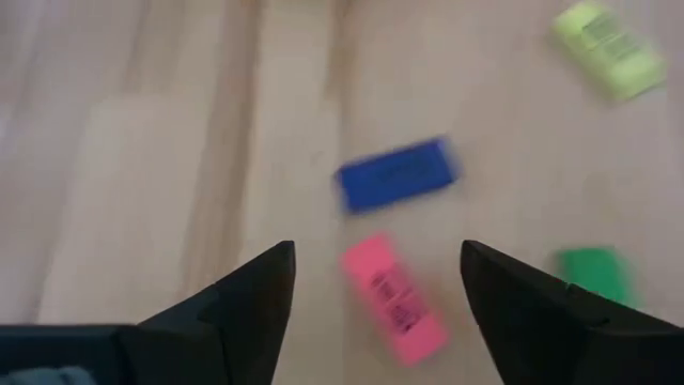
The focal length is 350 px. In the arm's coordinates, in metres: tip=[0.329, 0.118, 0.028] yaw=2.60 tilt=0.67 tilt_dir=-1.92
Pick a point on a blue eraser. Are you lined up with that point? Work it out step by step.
Blue eraser: at (381, 180)
Spot straight below the gripper: (381, 263)
Error right in the image ~ 0.001 m
Error up in the image ~ 0.035 m
Image right, in the arm's axes = (cos(yaw), sin(yaw)) = (cos(2.60), sin(2.60)) = (-0.857, 0.516)
Image up, in the arm's axes = (-sin(yaw), cos(yaw)) = (-0.516, -0.857)
Move = error right * image right + error up * image up = 0.001 * (-0.857, 0.516) + 0.035 * (-0.516, -0.857) = (-0.019, -0.029) m
Goal = tip + move = (0.329, 0.118) + (-0.019, -0.029) = (0.310, 0.089) m
Length of the move = sqrt((-0.019)**2 + (-0.029)**2) = 0.035 m
Lined up (within 0.02 m)? 0.035 >= 0.02, so no
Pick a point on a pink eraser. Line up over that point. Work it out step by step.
Pink eraser: at (414, 329)
Spot straight below the gripper: (381, 263)
Error right in the image ~ 0.012 m
Error up in the image ~ -0.026 m
Image right, in the arm's axes = (cos(yaw), sin(yaw)) = (cos(2.60), sin(2.60)) = (-0.857, 0.516)
Image up, in the arm's axes = (-sin(yaw), cos(yaw)) = (-0.516, -0.857)
Move = error right * image right + error up * image up = 0.012 * (-0.857, 0.516) + (-0.026) * (-0.516, -0.857) = (0.003, 0.028) m
Goal = tip + move = (0.329, 0.118) + (0.003, 0.028) = (0.332, 0.146) m
Length of the move = sqrt(0.003**2 + 0.028**2) = 0.028 m
Lined up before moving (within 0.02 m)? 0.028 >= 0.02, so no
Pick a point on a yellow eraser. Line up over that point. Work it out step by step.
Yellow eraser: at (625, 65)
Spot straight below the gripper: (381, 263)
Error right in the image ~ 0.110 m
Error up in the image ~ 0.083 m
Image right, in the arm's axes = (cos(yaw), sin(yaw)) = (cos(2.60), sin(2.60)) = (-0.857, 0.516)
Image up, in the arm's axes = (-sin(yaw), cos(yaw)) = (-0.516, -0.857)
Move = error right * image right + error up * image up = 0.110 * (-0.857, 0.516) + 0.083 * (-0.516, -0.857) = (-0.137, -0.014) m
Goal = tip + move = (0.329, 0.118) + (-0.137, -0.014) = (0.192, 0.104) m
Length of the move = sqrt((-0.137)**2 + (-0.014)**2) = 0.138 m
Lined up before moving (within 0.02 m)? 0.138 >= 0.02, so no
